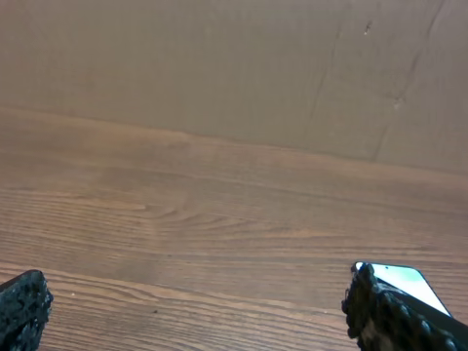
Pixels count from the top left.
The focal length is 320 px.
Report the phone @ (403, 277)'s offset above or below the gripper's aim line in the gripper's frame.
Down: 17.5 centimetres.
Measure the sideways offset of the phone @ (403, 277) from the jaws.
Right: 21.6 centimetres.
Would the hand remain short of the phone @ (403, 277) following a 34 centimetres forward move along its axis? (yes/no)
No.
